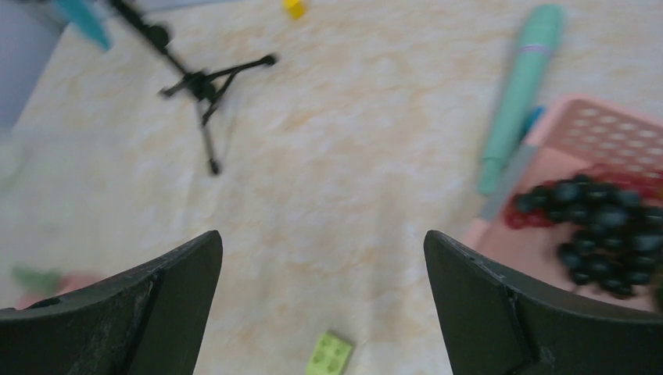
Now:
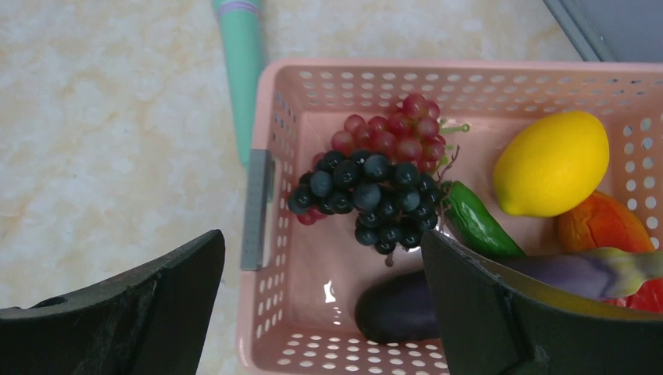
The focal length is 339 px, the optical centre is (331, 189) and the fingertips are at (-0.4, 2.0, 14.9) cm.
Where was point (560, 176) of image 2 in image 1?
out of view
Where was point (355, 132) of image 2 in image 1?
[601, 175]
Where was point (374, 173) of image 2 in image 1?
[625, 202]
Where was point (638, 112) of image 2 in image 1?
out of view
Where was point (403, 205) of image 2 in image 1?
[633, 242]
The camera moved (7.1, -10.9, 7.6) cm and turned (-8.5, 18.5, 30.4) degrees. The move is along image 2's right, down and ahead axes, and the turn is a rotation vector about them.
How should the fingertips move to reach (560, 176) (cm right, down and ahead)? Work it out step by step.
Match in image 1: out of view, so can't triangulate
Depth ≈ 22.5 cm
Right of the camera = (x − centre x) × depth ÷ focal length = (560 − 331) × 22.5 ÷ 339 = 15.2 cm
Down from the camera = (y − centre y) × depth ÷ focal length = (176 − 189) × 22.5 ÷ 339 = -0.9 cm
From the fingertips = (right, down, depth) − fingertips = (15.2, -0.9, 22.5) − (-0.4, 2.0, 14.9) = (15.6, -2.9, 7.6) cm
Would closing now pinch that exact spot? no
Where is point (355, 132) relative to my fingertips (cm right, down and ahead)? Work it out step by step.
Match in image 1: (601, 175)
Lens distortion: small
With the camera's turn undone = (601, 175) rotated by (8.5, -18.5, -30.4) degrees = (417, 39)
Parallax in y = 39 − 132 = -93 px
Pixels from centre = 39 − 189 = -150 px
Depth = (focal length × move down − pixels from centre × move ahead) ÷ parallax = (339 × (-10.9) − (-150) × 7.6) ÷ (-93) = (-3695.1 − (-1140)) ÷ (-93) = -2555.1 ÷ (-93) = 27.5 cm
Right of the camera = (x − centre x) × depth ÷ focal length = (355 − 331) × 27.5 ÷ 339 = 1.9 cm
Down from the camera = (y − centre y) × depth ÷ focal length = (132 − 189) × 27.5 ÷ 339 = -4.6 cm
From the fingertips = (right, down, depth) − fingertips = (1.9, -4.6, 27.5) − (-0.4, 2.0, 14.9) = (2.3, -6.6, 12.6) cm
Would closing now pinch that exact spot? no
